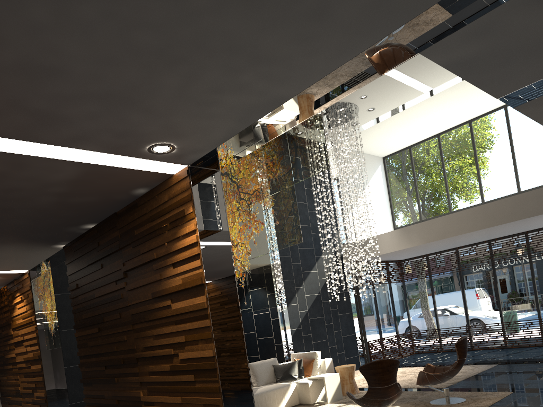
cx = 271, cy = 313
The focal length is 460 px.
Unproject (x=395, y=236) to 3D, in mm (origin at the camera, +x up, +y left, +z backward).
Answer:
(1852, -2989, -11039)

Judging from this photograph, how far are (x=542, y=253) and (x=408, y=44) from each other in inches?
401

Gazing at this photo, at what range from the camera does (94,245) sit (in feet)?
16.1

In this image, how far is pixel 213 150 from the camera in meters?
3.32

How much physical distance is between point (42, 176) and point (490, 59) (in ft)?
9.98

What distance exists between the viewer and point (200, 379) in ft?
12.0

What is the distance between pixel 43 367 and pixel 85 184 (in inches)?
158

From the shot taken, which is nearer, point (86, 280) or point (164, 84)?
point (164, 84)

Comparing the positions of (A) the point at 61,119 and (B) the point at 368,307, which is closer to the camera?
(A) the point at 61,119

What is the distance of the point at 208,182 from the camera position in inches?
144

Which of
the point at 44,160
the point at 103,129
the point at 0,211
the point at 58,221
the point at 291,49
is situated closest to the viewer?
the point at 291,49

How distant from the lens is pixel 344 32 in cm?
216

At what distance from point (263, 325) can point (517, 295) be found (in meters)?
6.39

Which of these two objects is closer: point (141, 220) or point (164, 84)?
point (164, 84)

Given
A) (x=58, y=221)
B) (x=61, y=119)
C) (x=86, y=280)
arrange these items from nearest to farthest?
(x=61, y=119) < (x=58, y=221) < (x=86, y=280)

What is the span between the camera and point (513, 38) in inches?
95.4

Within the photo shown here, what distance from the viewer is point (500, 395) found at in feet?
21.4

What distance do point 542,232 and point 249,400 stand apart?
10047 mm

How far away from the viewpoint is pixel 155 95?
8.08ft

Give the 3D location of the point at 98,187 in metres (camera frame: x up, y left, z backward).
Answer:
(1.03, 1.41, -3.72)

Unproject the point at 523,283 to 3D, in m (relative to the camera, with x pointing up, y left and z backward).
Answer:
(0.72, -6.17, -11.21)

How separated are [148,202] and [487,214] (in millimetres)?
7832

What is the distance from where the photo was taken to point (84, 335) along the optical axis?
211 inches
